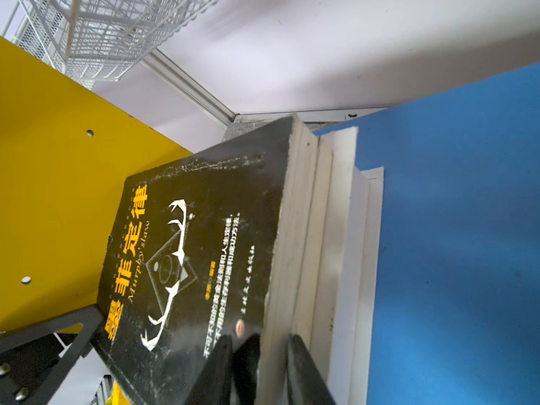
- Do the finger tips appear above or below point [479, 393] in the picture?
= Above.
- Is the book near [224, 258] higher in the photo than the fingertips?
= Yes.
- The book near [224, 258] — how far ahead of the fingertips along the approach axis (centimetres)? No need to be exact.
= 3
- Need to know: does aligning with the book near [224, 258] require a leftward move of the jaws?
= Yes.
